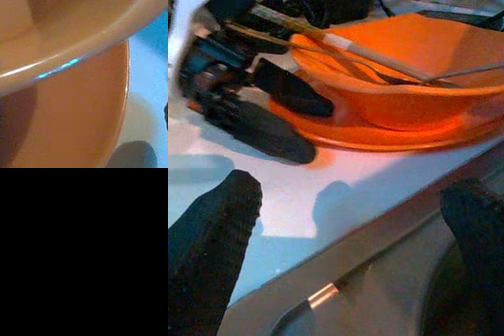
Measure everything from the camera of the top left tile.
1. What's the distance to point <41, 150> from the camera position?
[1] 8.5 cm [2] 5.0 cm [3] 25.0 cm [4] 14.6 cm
1
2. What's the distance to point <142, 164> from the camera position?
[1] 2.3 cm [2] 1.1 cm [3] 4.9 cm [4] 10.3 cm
4
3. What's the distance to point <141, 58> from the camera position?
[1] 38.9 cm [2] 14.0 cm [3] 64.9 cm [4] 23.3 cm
2
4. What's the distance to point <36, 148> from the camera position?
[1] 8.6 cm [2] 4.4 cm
1
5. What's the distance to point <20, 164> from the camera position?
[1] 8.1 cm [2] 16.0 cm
1
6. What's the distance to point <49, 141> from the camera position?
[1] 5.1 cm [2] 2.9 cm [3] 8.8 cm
3
